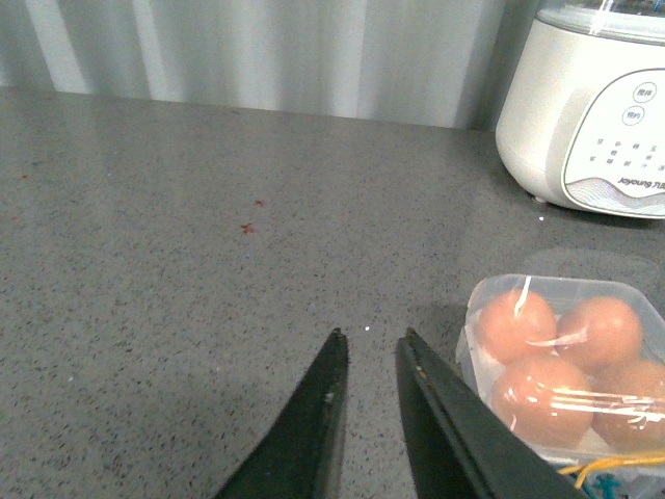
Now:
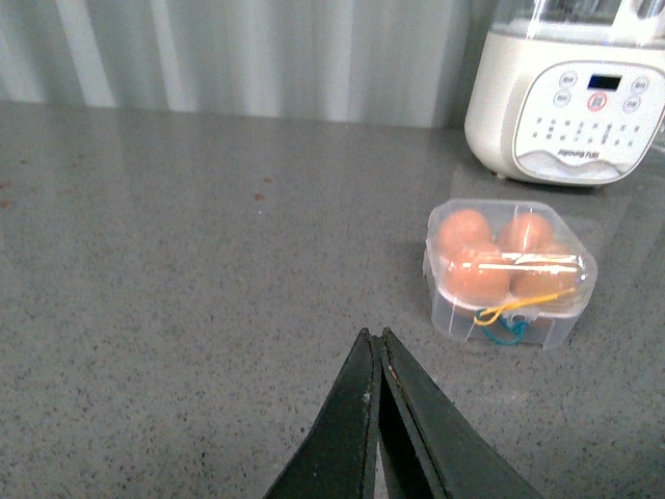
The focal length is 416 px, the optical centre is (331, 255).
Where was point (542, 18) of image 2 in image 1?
[614, 7]
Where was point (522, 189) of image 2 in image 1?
[566, 218]
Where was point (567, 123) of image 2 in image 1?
[636, 146]
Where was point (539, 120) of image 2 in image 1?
[600, 141]
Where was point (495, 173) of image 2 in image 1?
[533, 195]
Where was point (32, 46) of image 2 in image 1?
out of view
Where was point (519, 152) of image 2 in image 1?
[569, 178]
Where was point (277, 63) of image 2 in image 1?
[277, 49]
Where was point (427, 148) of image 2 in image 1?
[449, 156]
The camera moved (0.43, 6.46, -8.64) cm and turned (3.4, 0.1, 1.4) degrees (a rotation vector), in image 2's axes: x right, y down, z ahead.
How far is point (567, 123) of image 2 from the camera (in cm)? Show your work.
Same point in image 1: (636, 146)
Lens distortion: small
Without the rotation = (636, 146) rotated by (-3.4, -0.1, -1.4) degrees = (628, 165)
Shift in x = 628 − 567 = 61 px
Pixels from centre = 628 − 331 = 297 px
Depth = (focal length × move right − pixels from centre × move ahead) ÷ shift = (416 × 0.43 − 297 × (-8.64)) ÷ 61 = (178.88 − (-2566.08)) ÷ 61 = 2744.96 ÷ 61 = 45.0 cm
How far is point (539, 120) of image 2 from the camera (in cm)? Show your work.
Same point in image 1: (600, 141)
Lens distortion: small
Without the rotation = (600, 141) rotated by (-3.4, -0.1, -1.4) degrees = (593, 161)
Shift in x = 593 − 539 = 54 px
Pixels from centre = 593 − 331 = 262 px
Depth = (focal length × move right − pixels from centre × move ahead) ÷ shift = (416 × 0.43 − 262 × (-8.64)) ÷ 54 = (178.88 − (-2263.68)) ÷ 54 = 2442.56 ÷ 54 = 45.2 cm
